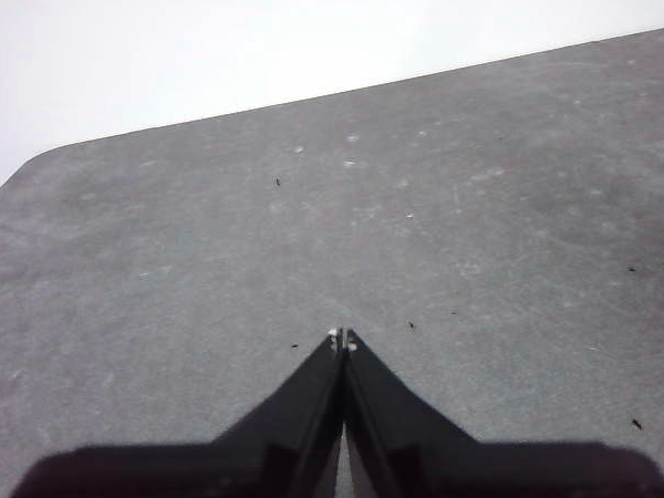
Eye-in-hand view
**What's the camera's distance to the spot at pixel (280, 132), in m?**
Its depth is about 0.650 m.

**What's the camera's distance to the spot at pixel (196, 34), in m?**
Its depth is about 0.698 m.

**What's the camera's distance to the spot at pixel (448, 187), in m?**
Its depth is about 0.454 m.

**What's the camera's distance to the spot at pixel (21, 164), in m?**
Its depth is about 0.759 m.

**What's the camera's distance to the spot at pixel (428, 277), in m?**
Its depth is about 0.350 m.

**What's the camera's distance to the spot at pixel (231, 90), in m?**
Its depth is about 0.741 m.

